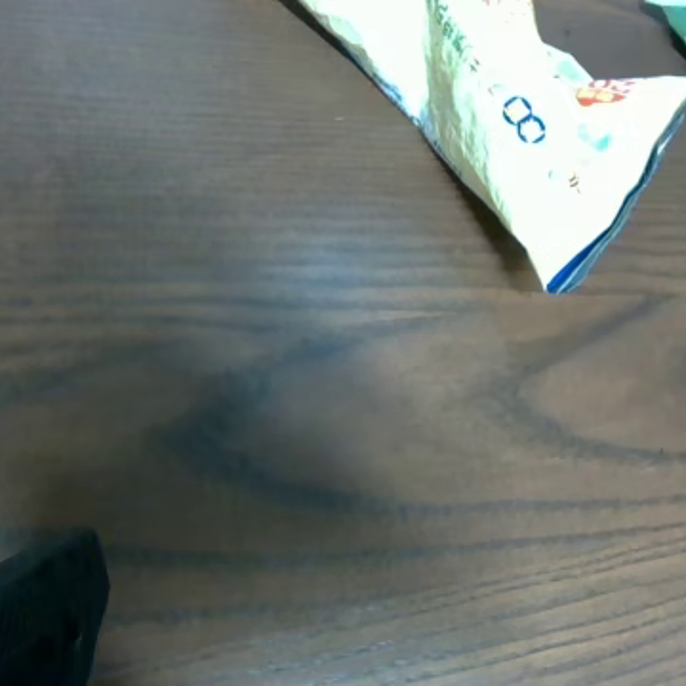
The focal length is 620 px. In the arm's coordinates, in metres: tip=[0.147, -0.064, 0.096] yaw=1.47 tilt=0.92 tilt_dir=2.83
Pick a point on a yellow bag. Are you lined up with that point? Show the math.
Yellow bag: at (526, 132)
Spot straight below the gripper: (300, 597)
Offset right in the picture ≈ 0.062 m
Offset up in the picture ≈ 0.154 m
Picture right, in the arm's axes = (cos(yaw), sin(yaw)) = (cos(1.47), sin(1.47)) = (0.101, 0.995)
Picture up, in the arm's axes = (-sin(yaw), cos(yaw)) = (-0.995, 0.101)
Move = offset right * picture right + offset up * picture up = 0.062 * (0.101, 0.995) + 0.154 * (-0.995, 0.101) = (-0.147, 0.077) m
New position = tip + move = (0.147, -0.064) + (-0.147, 0.077) = (0.000, 0.013) m
Distance to move = sqrt((-0.147)^2 + 0.077^2) = 0.166 m
Lined up (within 0.02 m)? 0.166 >= 0.02, so no
